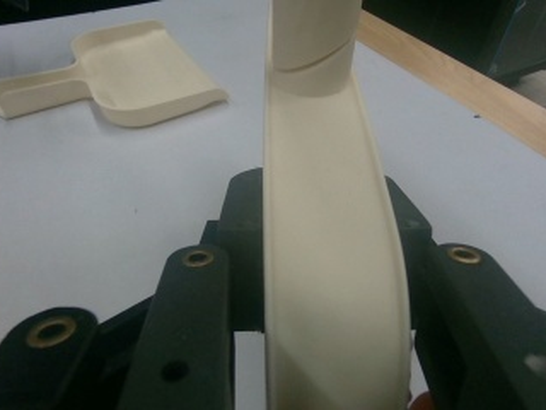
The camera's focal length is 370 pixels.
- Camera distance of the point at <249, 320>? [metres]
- 0.081 metres
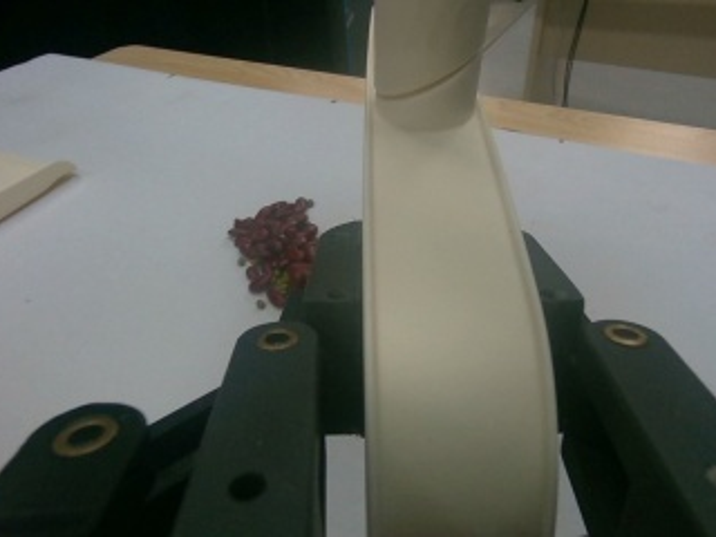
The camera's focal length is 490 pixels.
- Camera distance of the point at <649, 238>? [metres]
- 0.274 metres
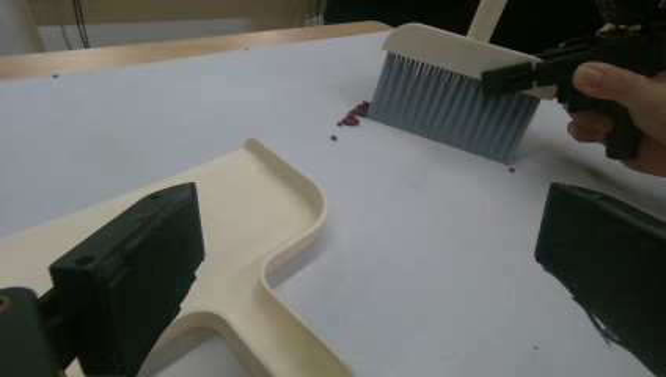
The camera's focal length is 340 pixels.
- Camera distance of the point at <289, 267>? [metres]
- 0.195 metres
